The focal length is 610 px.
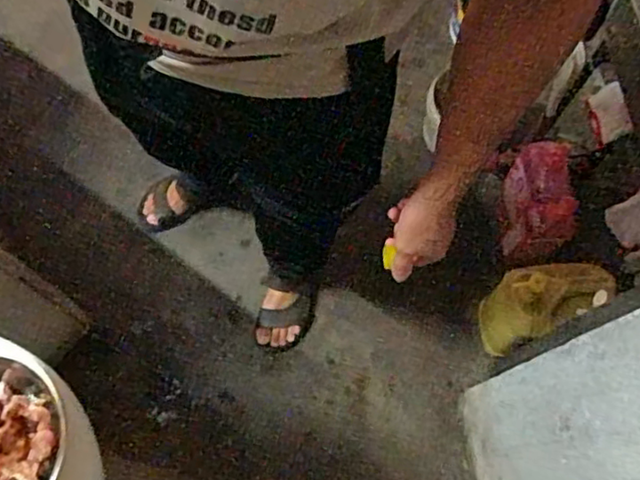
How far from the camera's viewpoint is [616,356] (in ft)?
2.14

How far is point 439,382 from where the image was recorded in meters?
1.35

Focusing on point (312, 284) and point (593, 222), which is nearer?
point (593, 222)

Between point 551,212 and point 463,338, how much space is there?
336mm

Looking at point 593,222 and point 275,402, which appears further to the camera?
point 275,402

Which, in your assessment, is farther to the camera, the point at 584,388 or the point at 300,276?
the point at 300,276

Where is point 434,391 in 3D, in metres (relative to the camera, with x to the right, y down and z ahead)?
(0.250, 0.332, 1.340)

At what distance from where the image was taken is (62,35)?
1.75 metres

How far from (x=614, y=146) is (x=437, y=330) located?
1.739 ft

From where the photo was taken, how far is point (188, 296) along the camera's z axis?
4.765 feet

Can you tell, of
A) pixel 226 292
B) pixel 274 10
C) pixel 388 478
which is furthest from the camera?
pixel 226 292

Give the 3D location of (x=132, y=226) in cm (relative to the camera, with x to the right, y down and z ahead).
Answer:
(-46.9, -3.5, 153.2)

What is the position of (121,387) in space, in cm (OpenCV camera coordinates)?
(-45.4, 33.6, 139.7)

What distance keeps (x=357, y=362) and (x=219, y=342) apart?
1.047ft

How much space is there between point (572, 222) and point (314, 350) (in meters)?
0.61

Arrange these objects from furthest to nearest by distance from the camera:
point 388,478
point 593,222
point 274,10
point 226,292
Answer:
1. point 226,292
2. point 388,478
3. point 593,222
4. point 274,10

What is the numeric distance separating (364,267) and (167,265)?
476mm

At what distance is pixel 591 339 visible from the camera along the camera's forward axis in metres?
0.71

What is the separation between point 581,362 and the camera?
0.73 metres

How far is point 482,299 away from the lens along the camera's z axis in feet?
4.49

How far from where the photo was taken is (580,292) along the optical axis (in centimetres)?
110.1

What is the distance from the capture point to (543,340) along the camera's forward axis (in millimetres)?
1134

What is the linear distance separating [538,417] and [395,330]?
52.7 cm
